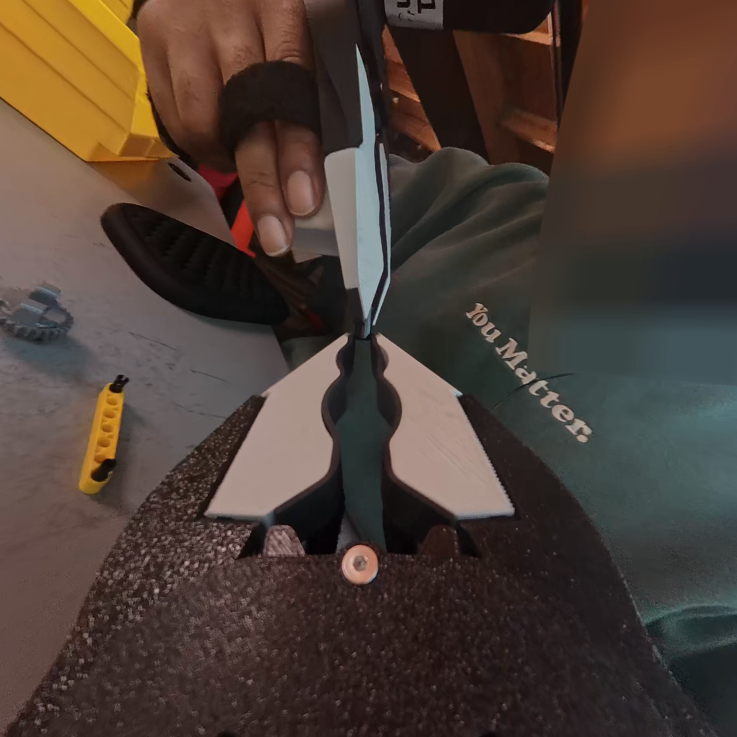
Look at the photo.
How far does the camera sit from the point at (591, 526)? 0.062 m
How far is the point at (471, 74) from the point at (73, 183)? 4.687 m
the point at (223, 10) or the point at (342, 287) nearer to camera The point at (223, 10)
How far into the scene is the point at (578, 479), counting from the camera? 0.197 m
What's the spatial distance between the point at (402, 47) and the point at (342, 287)? 4.403 m
The point at (402, 47) is how far from the camera? 3.275 m
Camera-wise, the point at (471, 74) or the point at (73, 183), which is closer? The point at (73, 183)
